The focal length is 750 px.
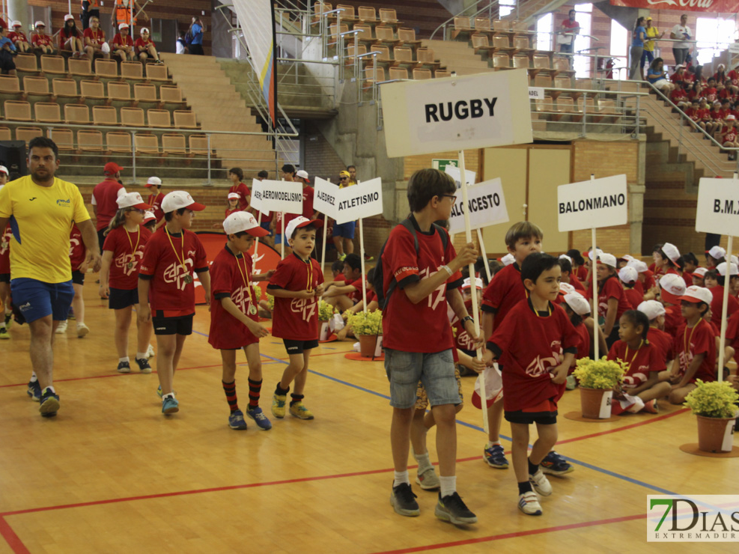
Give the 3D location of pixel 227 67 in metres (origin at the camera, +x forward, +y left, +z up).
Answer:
(22.01, 4.17, 6.14)

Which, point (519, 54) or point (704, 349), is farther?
point (519, 54)

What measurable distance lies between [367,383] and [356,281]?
10.5ft

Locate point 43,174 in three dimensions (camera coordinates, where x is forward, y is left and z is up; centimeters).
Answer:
(613, 267, 84)

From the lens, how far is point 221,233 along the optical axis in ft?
41.6

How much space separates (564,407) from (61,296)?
4693 mm

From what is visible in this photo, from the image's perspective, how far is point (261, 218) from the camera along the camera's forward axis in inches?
588

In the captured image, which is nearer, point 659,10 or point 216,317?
point 216,317

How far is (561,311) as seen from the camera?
479cm

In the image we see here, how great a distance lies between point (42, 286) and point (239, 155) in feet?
42.5

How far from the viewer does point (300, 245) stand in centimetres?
625

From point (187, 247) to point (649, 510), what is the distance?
13.8 ft

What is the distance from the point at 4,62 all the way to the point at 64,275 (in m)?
13.9

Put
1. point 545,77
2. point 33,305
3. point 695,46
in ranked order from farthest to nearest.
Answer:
point 695,46, point 545,77, point 33,305

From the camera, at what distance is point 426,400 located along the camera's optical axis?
4.74 metres

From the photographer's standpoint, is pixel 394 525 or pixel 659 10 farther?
pixel 659 10

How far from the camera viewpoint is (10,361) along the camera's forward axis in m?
8.57

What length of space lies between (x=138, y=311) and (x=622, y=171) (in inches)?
610

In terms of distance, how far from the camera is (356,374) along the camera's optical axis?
8397mm

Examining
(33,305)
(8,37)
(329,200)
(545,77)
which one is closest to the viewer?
(33,305)

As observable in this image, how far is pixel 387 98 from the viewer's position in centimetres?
465

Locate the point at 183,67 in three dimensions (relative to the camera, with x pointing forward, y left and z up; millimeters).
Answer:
(21166, 5263, 5928)

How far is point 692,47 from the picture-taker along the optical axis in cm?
2669
